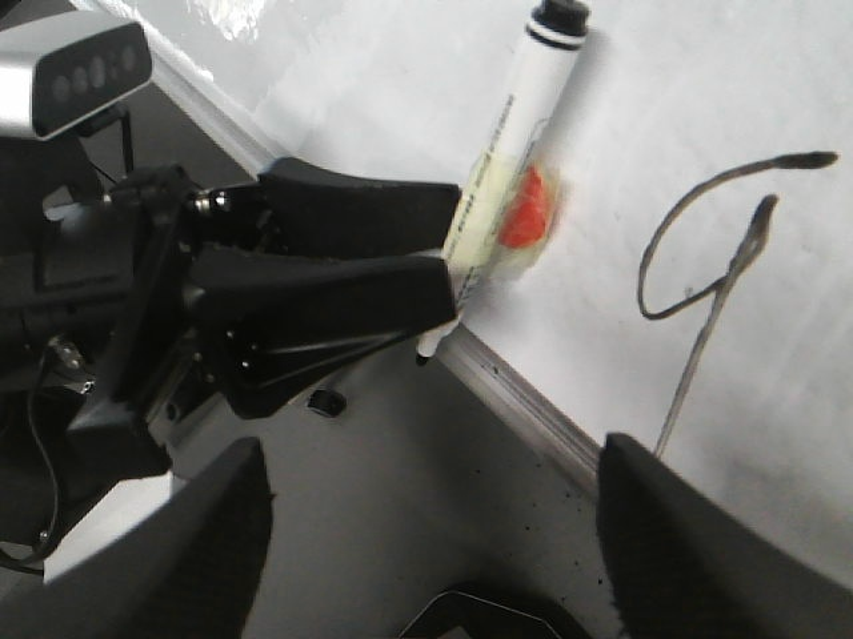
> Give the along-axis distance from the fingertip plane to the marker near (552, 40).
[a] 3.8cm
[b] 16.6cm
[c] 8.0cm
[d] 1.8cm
[c]
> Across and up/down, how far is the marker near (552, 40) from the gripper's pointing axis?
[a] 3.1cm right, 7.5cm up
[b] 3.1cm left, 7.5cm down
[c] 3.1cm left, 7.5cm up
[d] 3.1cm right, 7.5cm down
[a]
